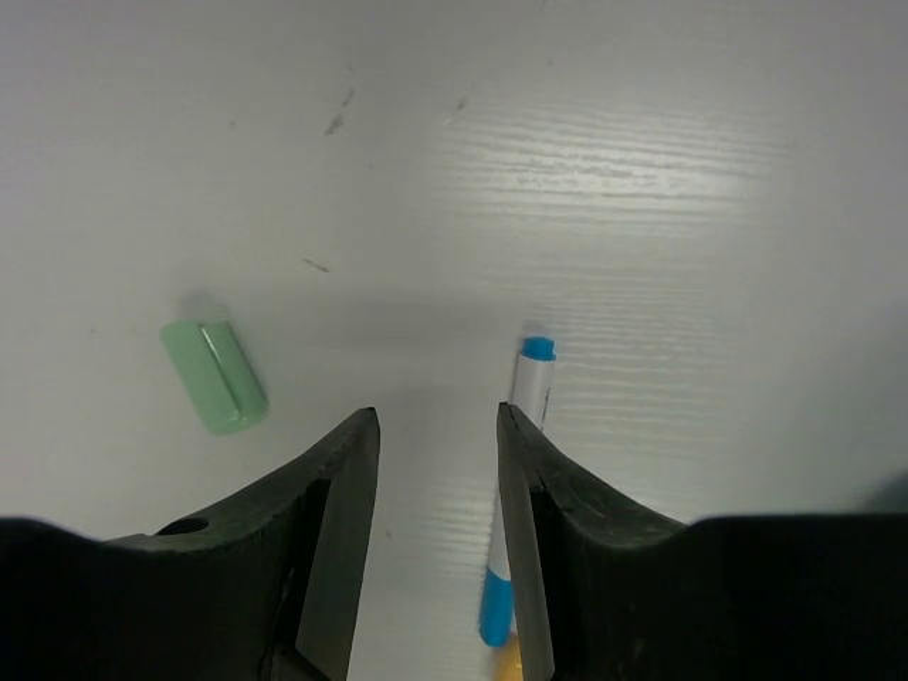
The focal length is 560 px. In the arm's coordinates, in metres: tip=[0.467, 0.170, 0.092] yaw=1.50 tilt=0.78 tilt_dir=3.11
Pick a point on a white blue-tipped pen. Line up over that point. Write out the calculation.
White blue-tipped pen: at (536, 355)
Spot straight below the gripper: (450, 380)
Gap right in the image ≈ 0.032 m
Gap up in the image ≈ 0.010 m
Image right, in the arm's axes = (cos(yaw), sin(yaw)) = (cos(1.50), sin(1.50)) = (0.071, 0.997)
Image up, in the arm's axes = (-sin(yaw), cos(yaw)) = (-0.997, 0.071)
Move = gap right * image right + gap up * image up = 0.032 * (0.071, 0.997) + 0.010 * (-0.997, 0.071) = (-0.008, 0.033) m
Goal = tip + move = (0.467, 0.170) + (-0.008, 0.033) = (0.459, 0.203) m
Length of the move = sqrt((-0.008)^2 + 0.033^2) = 0.034 m
Already lined up (within 0.02 m)? 0.034 >= 0.02, so no
